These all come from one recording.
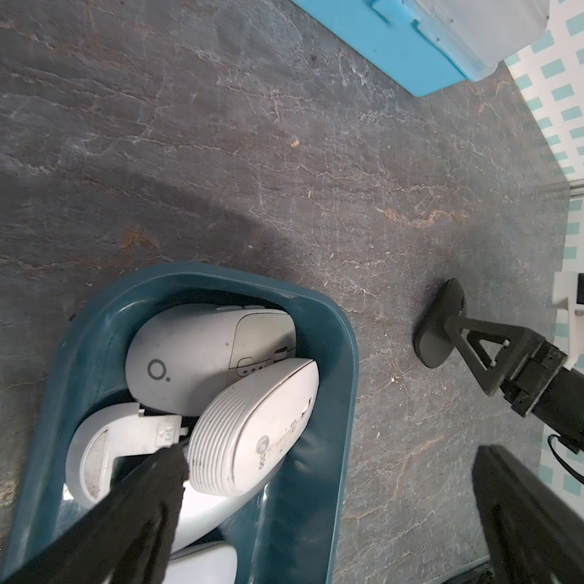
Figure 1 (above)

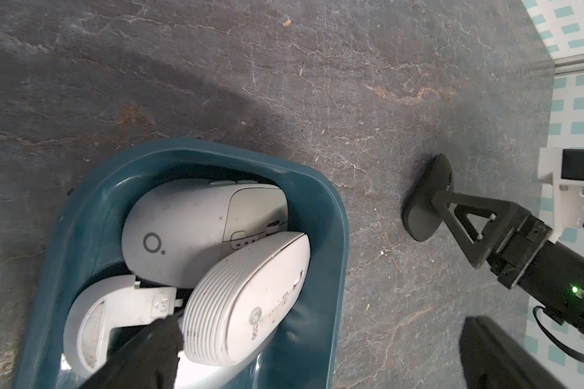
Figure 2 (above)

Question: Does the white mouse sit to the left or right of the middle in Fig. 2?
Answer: left

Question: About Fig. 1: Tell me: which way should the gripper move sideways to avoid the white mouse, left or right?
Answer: right

